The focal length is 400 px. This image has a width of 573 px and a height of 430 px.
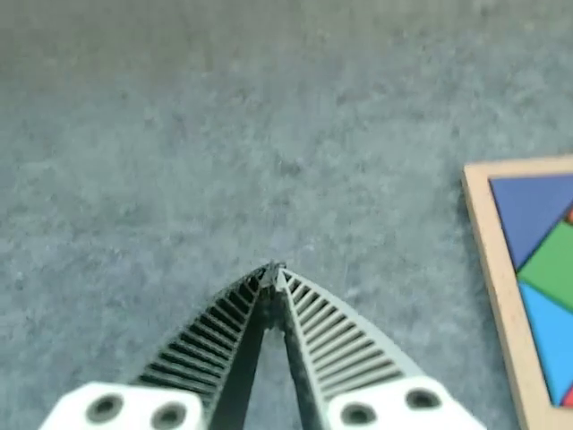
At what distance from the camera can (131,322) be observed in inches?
7.67

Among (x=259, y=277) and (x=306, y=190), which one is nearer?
(x=259, y=277)

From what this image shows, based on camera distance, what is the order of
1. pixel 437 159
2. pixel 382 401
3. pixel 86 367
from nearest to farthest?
pixel 382 401
pixel 86 367
pixel 437 159

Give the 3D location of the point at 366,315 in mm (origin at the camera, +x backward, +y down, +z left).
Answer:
(-180, 44, -36)

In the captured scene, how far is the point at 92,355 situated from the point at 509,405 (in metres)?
0.18

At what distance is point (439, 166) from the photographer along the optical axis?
21.8 centimetres

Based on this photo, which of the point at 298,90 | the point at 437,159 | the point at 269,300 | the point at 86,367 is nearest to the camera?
the point at 269,300

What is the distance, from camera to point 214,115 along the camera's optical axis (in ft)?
0.87

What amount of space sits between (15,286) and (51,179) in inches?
2.82

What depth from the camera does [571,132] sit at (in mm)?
218

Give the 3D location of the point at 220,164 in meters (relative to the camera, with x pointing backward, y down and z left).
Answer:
(-0.241, -0.031, 0.039)

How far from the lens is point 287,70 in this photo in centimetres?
27.7

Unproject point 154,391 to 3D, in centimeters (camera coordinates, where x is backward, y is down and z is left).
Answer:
(-7.5, 3.3, 2.4)

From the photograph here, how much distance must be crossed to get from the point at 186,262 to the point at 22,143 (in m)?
0.16

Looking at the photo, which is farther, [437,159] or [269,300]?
[437,159]

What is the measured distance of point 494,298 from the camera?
0.566 ft

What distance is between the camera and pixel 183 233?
0.22 meters

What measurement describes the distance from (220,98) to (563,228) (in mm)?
208

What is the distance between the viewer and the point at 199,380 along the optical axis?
0.279 feet

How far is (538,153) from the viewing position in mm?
214

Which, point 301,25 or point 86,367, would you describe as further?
point 301,25

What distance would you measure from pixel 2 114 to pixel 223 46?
0.17 metres

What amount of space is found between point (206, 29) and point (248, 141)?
0.413ft
